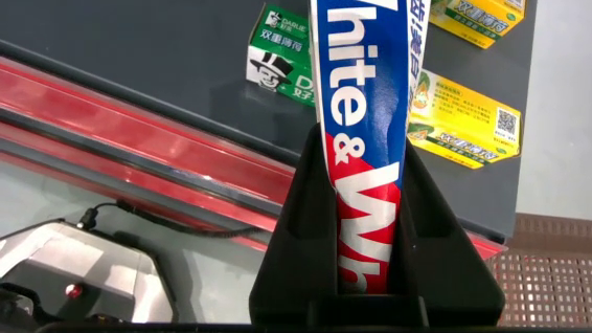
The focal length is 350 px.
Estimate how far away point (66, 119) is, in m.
0.21
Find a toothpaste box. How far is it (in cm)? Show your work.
Position in the image: (277, 59)
Edge pixels: (279, 8), (279, 92)
Span in pixels = 92 − 8 = 84 px
Real span ≈ 4.8 cm
Distance = focal length × real span ÷ span in pixels = 350 × 4.8 ÷ 84 = 20.0 cm
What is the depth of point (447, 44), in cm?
25.0
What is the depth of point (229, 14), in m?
0.23
